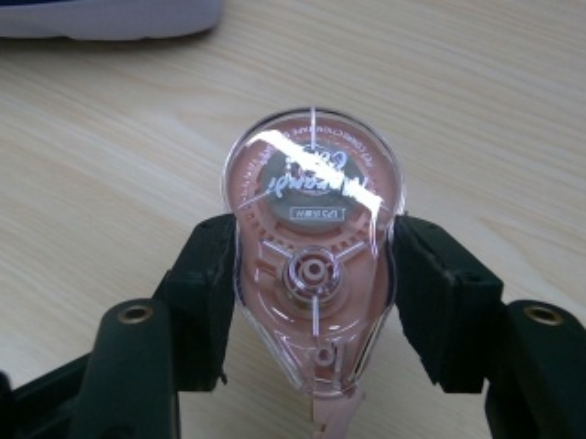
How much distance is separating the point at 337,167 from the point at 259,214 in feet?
0.072

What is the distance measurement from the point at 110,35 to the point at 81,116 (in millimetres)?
48

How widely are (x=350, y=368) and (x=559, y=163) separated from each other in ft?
0.632

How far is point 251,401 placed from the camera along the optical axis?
5.53 inches

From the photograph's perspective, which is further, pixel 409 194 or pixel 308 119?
pixel 409 194

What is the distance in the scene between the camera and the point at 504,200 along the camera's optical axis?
0.642 feet

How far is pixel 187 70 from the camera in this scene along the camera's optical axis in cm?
22.1

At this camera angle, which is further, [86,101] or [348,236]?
[86,101]

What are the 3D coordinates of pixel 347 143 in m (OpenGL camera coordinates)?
(0.013, 0.018, -0.097)

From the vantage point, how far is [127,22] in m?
0.207

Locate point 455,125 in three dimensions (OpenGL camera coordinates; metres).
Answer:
(0.088, 0.051, -0.218)

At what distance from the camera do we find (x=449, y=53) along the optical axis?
249 millimetres

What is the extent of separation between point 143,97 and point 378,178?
161 millimetres

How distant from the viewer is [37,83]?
0.207m

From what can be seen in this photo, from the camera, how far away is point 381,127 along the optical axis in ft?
0.698

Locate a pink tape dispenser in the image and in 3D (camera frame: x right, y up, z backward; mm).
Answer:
(312, 266), at (4, -10, -85)

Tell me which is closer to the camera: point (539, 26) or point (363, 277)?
point (363, 277)

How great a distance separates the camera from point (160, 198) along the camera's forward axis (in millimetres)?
178
